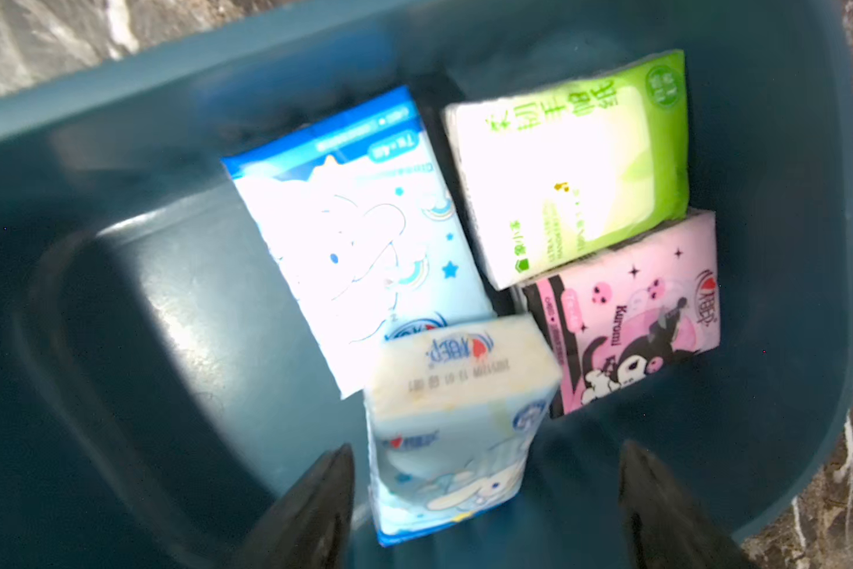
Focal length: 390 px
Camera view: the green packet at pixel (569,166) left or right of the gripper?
right
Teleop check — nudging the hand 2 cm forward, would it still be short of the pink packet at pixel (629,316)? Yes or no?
yes
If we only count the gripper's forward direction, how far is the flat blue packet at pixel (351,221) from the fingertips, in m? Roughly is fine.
0.04 m
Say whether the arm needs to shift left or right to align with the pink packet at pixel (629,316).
right
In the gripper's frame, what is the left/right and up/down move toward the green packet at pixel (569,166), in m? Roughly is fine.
0.02 m right, 0.05 m up
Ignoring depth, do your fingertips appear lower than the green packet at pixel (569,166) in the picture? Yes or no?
yes
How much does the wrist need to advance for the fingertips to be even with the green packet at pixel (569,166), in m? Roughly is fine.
0.05 m
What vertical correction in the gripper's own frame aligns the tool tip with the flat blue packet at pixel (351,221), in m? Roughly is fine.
0.04 m up
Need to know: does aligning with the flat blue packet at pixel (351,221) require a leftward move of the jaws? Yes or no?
yes
